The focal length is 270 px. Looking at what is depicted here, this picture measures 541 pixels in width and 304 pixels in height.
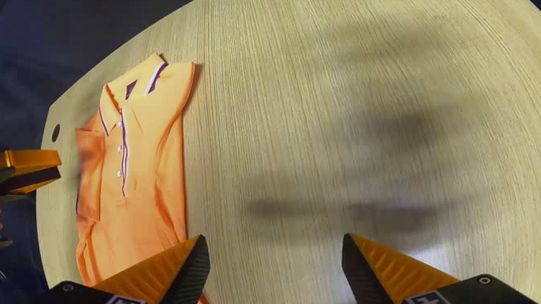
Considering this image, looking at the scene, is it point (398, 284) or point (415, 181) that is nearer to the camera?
point (398, 284)

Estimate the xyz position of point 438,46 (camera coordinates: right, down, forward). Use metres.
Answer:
(0.170, -0.116, 0.205)

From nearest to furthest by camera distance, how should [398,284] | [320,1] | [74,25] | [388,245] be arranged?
[398,284]
[388,245]
[320,1]
[74,25]

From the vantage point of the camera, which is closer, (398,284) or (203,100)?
(398,284)

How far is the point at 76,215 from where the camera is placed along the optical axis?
35.5 centimetres

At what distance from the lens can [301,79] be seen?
0.262 metres

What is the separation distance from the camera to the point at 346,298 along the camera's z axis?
0.616ft

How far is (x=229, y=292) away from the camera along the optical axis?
0.232m

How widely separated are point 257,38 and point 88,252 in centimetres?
46.7

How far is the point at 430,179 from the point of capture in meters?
0.187

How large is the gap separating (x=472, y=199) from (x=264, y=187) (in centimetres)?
18.9

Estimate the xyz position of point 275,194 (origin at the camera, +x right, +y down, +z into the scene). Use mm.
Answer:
(5, 45, 241)

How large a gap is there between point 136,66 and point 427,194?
461 millimetres

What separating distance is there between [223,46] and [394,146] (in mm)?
262

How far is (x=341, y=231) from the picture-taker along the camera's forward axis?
208 mm

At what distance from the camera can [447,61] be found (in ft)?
0.652

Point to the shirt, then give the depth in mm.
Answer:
(135, 158), 329 mm

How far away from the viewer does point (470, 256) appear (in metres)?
0.153
